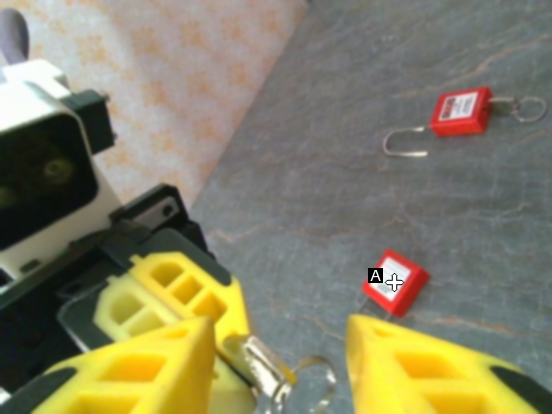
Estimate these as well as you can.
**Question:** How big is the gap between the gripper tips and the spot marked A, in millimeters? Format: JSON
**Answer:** {"result_mm": 216}

